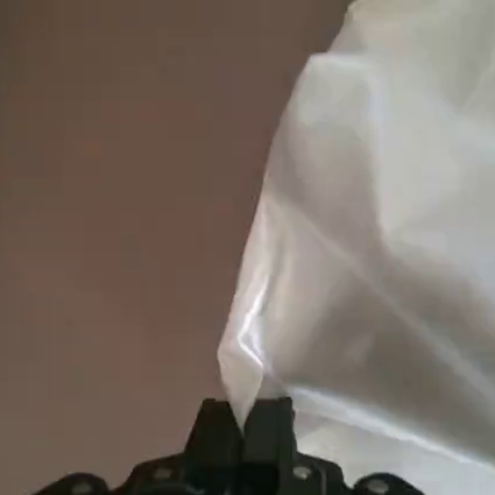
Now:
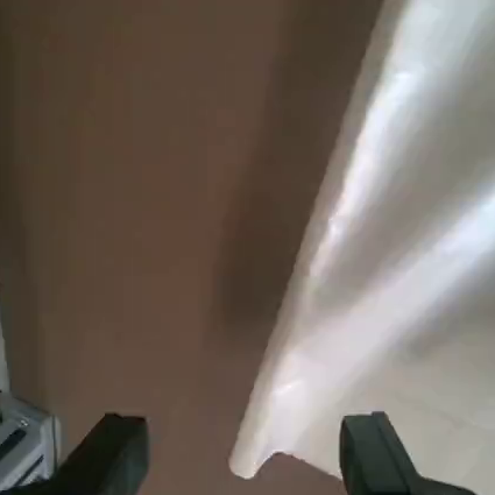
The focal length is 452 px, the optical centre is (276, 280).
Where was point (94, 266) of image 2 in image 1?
[5, 299]
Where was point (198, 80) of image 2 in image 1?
[124, 160]
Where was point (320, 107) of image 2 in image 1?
[227, 211]
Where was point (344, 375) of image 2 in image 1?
hidden
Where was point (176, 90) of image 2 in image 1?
[103, 163]
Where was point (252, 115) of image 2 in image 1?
[167, 203]
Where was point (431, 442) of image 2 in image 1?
out of view
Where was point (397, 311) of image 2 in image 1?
hidden
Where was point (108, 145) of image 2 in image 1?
[36, 194]
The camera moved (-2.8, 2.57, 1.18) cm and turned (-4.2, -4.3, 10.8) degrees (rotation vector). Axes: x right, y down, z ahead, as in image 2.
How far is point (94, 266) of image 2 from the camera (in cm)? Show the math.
Match in image 1: (5, 299)
Lens distortion: small
With the camera's turn undone = (5, 299) rotated by (4.2, 4.3, -10.8) degrees = (55, 311)
Parallax in y = 311 - 266 = 45 px
Pixels from centre = 311 - 280 = 31 px
Depth = (focal length * move down - pixels from centre * move ahead) / parallax = (452 * 2.57 - 31 * 1.18) / 45 = (1161.64 - 36.58) / 45 = 1125.06 / 45 = 25.0 cm
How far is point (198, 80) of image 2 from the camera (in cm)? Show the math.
Match in image 1: (124, 160)
Lens distortion: small
With the camera's turn undone = (124, 160) rotated by (4.2, 4.3, -10.8) degrees = (136, 155)
Parallax in y = 155 - 80 = 75 px
Pixels from centre = 155 - 280 = -125 px
Depth = (focal length * move down - pixels from centre * move ahead) / parallax = (452 * 2.57 - (-125) * 1.18) / 75 = (1161.64 - (-147.5)) / 75 = 1309.14 / 75 = 17.5 cm
